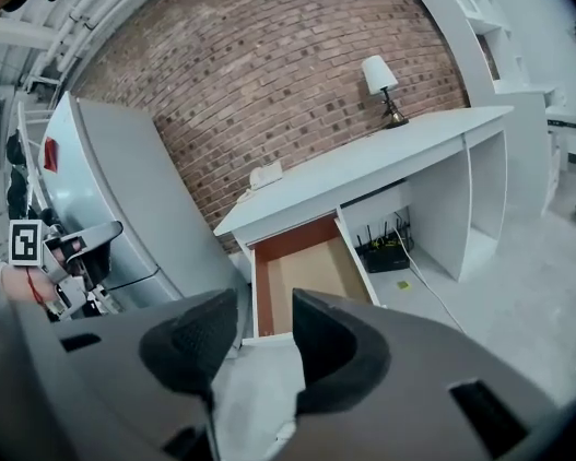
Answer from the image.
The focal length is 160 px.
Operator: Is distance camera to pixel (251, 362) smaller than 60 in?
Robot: Yes.
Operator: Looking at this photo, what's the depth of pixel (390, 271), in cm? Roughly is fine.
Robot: 92 cm.
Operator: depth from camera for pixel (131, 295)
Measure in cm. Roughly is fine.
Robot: 54 cm.
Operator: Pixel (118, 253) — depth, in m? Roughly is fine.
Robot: 0.44 m.
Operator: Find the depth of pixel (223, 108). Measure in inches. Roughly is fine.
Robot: 29 in.
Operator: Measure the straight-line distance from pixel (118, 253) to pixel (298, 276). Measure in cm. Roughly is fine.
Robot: 68 cm.
